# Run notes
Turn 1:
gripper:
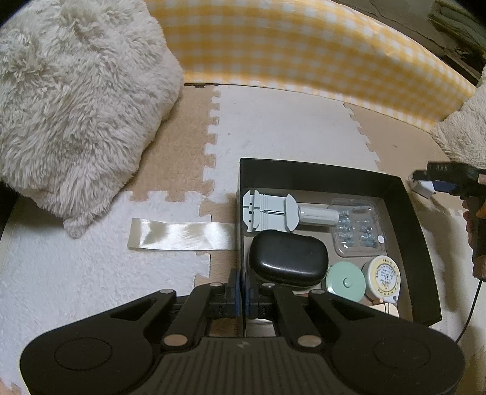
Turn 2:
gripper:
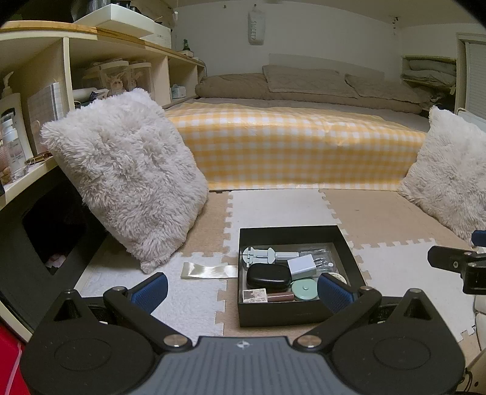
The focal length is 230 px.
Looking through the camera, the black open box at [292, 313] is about 0.31 metres away.
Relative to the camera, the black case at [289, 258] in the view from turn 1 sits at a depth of 0.20 metres.
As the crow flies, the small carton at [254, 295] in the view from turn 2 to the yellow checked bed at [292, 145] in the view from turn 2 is 0.43 metres.
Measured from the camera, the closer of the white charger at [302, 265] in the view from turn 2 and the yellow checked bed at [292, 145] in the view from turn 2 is the white charger.
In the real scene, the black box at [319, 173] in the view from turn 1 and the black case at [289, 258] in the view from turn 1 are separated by 0.10 metres, point to point.
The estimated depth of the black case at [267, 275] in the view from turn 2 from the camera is 0.38 metres.
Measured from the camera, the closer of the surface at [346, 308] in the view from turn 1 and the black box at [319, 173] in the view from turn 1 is the surface at [346, 308] in the view from turn 1.
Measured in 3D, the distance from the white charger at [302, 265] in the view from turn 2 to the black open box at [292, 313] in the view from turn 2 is 0.10 metres.
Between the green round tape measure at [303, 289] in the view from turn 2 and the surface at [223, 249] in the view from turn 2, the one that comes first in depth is the green round tape measure at [303, 289] in the view from turn 2.
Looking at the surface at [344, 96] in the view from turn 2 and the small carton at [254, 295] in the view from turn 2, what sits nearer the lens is the small carton at [254, 295] in the view from turn 2.
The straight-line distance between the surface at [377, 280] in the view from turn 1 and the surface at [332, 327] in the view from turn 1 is 0.18 metres.
